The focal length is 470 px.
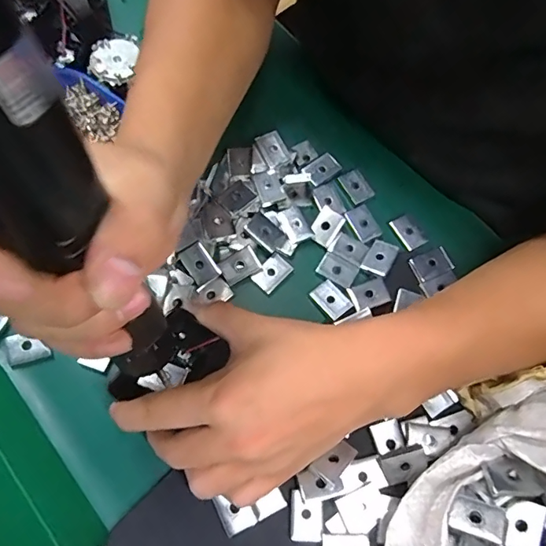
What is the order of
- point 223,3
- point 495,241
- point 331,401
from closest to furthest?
point 331,401 → point 223,3 → point 495,241

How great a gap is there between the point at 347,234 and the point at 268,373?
0.503 feet

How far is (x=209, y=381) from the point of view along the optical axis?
24.7 cm

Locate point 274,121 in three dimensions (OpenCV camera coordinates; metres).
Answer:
(0.001, -0.136, 0.418)

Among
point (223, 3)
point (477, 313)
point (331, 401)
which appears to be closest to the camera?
point (331, 401)

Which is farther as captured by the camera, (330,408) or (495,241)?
(495,241)

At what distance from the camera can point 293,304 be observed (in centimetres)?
34.3

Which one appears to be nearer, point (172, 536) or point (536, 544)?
point (536, 544)

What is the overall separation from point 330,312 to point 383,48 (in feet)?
0.601

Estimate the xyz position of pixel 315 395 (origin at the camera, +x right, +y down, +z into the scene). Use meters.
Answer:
(0.022, 0.064, 0.242)

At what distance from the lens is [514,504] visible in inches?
10.59

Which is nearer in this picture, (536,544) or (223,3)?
(536,544)

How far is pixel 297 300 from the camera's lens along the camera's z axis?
1.131 feet

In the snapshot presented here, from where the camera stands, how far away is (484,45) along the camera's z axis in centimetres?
24.9

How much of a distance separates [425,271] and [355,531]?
0.602ft

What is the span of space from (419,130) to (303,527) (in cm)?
28.9

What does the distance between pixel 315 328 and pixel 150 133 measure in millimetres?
137

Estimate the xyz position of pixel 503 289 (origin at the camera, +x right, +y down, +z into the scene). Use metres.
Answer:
(0.139, 0.010, 0.281)

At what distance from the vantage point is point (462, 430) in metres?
0.309

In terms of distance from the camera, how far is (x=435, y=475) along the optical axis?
28.4cm

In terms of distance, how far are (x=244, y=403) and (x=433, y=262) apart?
0.192 metres

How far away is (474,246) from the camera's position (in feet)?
1.161

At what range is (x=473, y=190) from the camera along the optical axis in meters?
0.372
